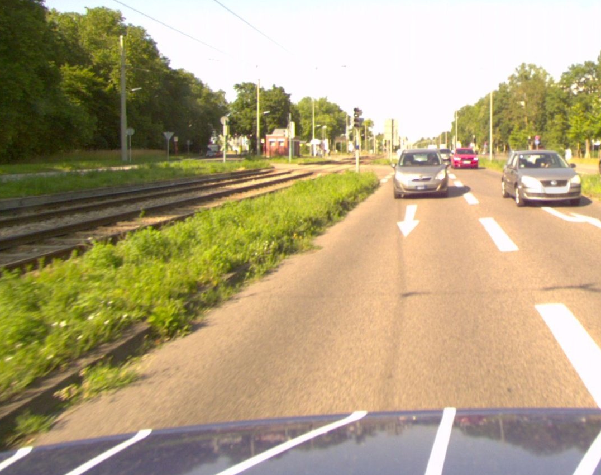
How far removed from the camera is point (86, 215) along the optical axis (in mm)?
13970

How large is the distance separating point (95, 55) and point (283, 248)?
264 ft

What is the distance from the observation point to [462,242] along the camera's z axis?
8.65m

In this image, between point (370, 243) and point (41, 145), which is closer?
point (370, 243)

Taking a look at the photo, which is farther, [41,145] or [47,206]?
[41,145]

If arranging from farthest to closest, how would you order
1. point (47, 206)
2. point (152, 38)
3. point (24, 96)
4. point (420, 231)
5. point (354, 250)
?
point (152, 38), point (24, 96), point (47, 206), point (420, 231), point (354, 250)

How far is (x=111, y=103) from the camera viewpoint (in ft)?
256

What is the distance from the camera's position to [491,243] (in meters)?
8.23

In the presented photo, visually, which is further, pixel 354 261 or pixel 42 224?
pixel 42 224

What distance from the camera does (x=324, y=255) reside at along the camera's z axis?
28.5 feet

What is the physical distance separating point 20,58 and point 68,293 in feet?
146

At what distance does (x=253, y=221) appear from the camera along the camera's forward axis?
1023 cm

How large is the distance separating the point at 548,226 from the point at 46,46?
4390 centimetres

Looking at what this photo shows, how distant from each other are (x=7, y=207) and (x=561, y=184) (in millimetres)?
13908

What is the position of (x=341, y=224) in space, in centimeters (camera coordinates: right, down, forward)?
(105, -28, 1191)

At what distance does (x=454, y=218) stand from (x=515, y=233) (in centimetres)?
270

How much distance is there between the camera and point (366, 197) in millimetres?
17120

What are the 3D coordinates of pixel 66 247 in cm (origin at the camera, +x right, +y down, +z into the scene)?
(-365, 6, 1027)

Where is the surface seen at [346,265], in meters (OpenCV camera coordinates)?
(0.76, 0.41, 7.76)

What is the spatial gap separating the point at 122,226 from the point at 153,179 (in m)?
10.9

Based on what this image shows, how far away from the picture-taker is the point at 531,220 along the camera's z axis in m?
10.5

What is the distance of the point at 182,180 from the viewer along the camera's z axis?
2451 cm

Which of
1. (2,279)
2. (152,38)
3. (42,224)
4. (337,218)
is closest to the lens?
(2,279)
